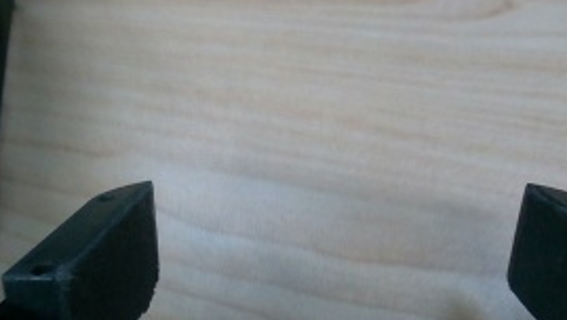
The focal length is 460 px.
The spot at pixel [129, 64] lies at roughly 17.3 centimetres from the camera.
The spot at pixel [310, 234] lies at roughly 12.6 centimetres from the camera.
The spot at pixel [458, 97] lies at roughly 14.8 centimetres from the camera.
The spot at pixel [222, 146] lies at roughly 14.7 centimetres from the camera.
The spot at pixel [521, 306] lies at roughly 11.0 centimetres from the camera.
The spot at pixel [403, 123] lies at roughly 14.5 centimetres from the camera.
